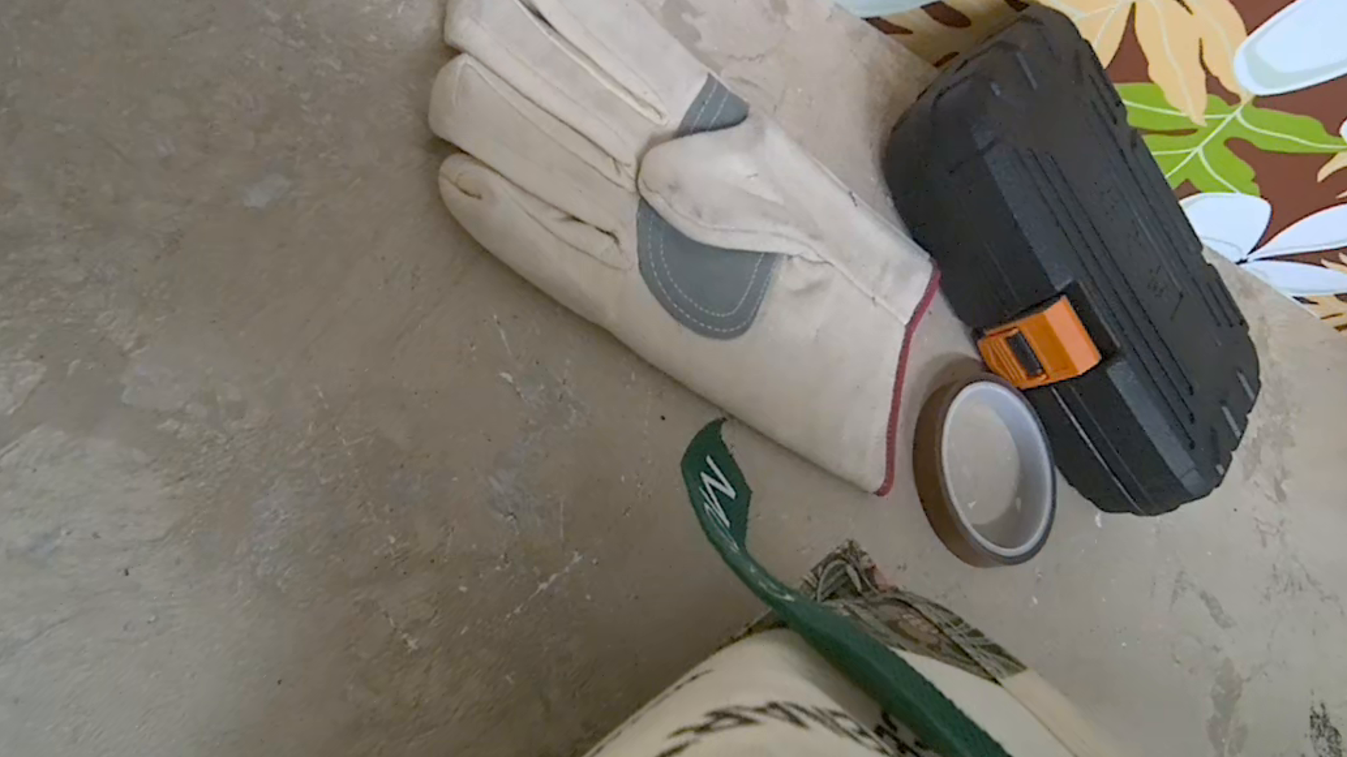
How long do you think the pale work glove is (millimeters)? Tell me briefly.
Roughly 246 mm.
